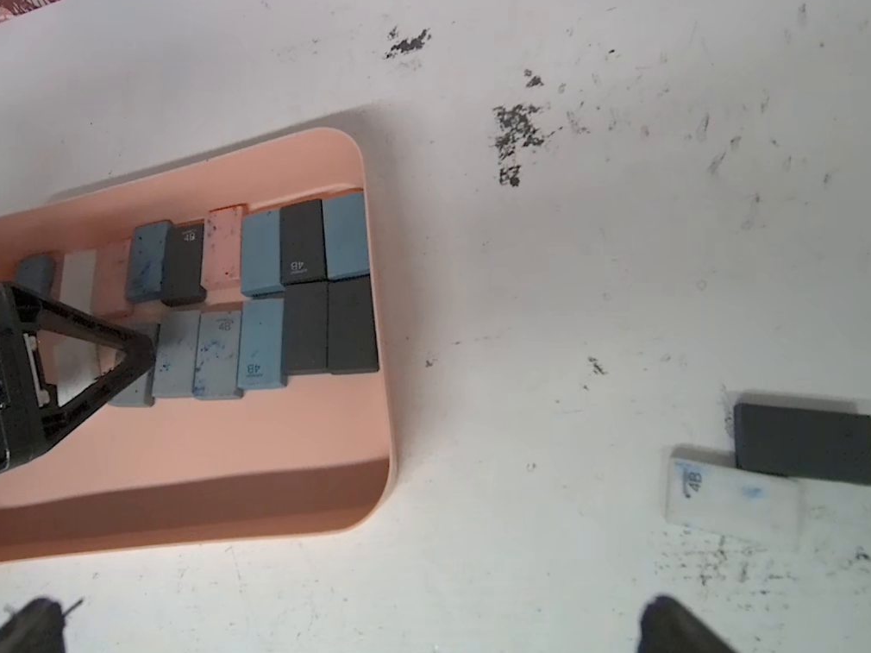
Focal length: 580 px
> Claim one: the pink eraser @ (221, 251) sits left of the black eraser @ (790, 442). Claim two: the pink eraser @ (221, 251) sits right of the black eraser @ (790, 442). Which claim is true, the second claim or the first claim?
The first claim
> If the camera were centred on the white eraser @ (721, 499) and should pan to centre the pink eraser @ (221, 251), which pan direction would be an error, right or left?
Right
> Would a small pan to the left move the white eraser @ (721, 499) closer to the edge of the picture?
Yes
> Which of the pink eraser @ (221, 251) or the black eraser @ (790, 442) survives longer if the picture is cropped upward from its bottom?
The pink eraser
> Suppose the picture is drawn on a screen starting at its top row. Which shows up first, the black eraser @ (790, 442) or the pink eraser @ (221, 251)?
The pink eraser
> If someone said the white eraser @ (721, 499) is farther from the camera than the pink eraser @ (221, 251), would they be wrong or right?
Wrong
